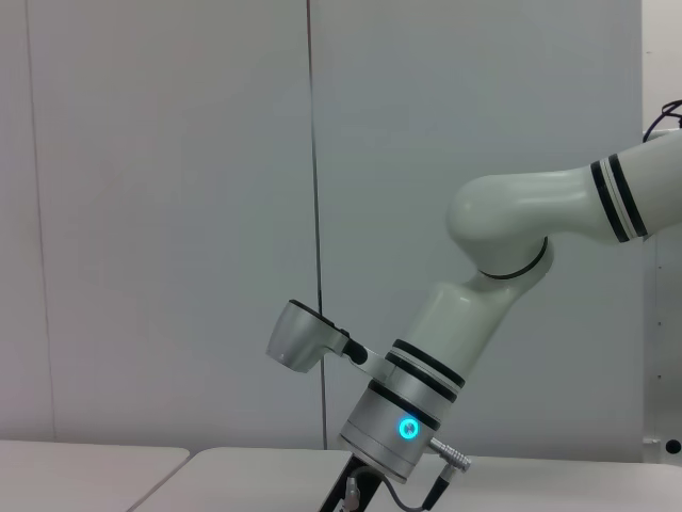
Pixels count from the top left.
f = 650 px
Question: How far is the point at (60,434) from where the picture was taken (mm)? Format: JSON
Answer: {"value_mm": 885}

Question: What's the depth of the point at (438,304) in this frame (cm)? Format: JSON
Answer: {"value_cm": 49.0}

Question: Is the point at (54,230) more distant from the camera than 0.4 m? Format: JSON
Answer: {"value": true}

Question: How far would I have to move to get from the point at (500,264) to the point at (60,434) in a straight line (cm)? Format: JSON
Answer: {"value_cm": 67.8}

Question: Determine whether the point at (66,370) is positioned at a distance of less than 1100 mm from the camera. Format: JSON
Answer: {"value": true}

